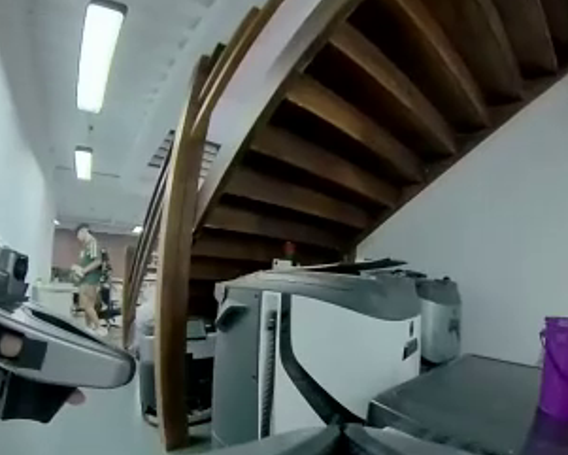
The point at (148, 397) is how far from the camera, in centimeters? 170 cm
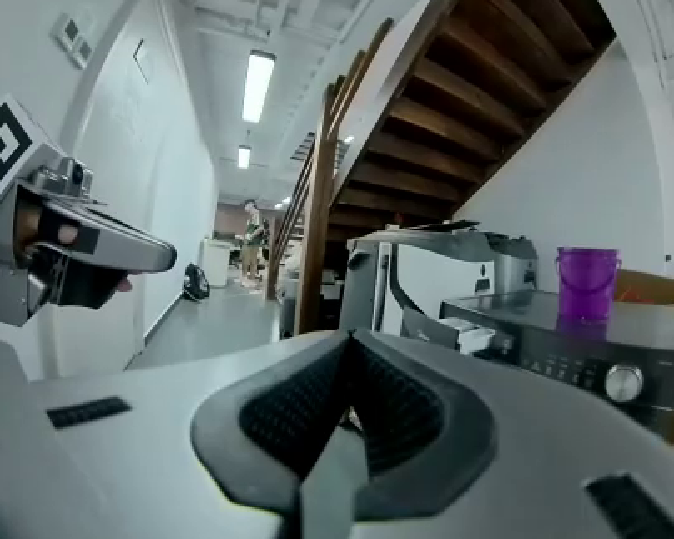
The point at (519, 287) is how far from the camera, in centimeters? 134 cm
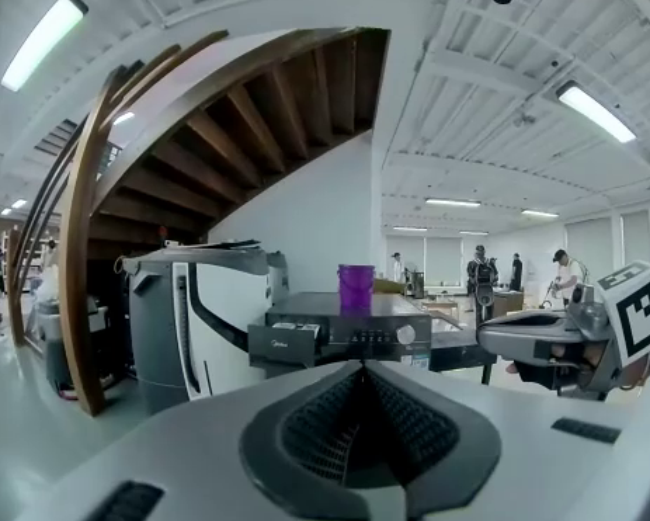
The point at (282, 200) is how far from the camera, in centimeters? 215 cm
